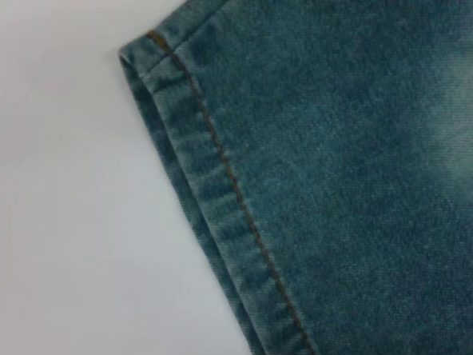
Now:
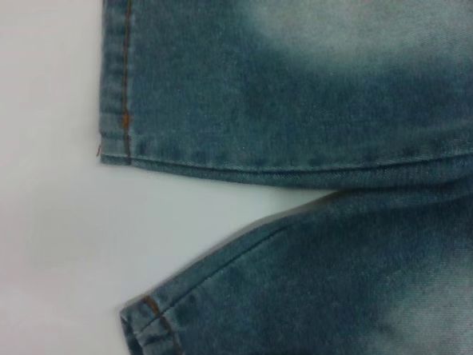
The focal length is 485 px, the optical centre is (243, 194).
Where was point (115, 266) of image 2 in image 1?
out of view
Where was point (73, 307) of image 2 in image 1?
[44, 26]
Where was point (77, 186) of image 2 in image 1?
out of view
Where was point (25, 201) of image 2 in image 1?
out of view
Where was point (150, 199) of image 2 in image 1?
out of view
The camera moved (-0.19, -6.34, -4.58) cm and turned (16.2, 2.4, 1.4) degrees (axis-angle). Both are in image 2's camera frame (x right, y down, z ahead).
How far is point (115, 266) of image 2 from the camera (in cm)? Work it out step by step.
Match in image 1: out of view, so can't triangulate
Depth: about 24.1 cm
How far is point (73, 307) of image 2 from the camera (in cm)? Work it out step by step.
Match in image 1: (44, 26)
Lens distortion: small
With the camera's turn undone = (44, 26) rotated by (-16.2, -2.4, -1.4) degrees = (29, 173)
Parallax in y = 173 - 307 = -134 px
Pixels from centre = 173 - 194 = -21 px
Depth = (focal length * move down - pixels from centre * move ahead) / parallax = (485 * (-6.34) - (-21) * (-4.58)) / (-134) = (-3074.9 - 96.18) / (-134) = -3171.08 / (-134) = 23.7 cm
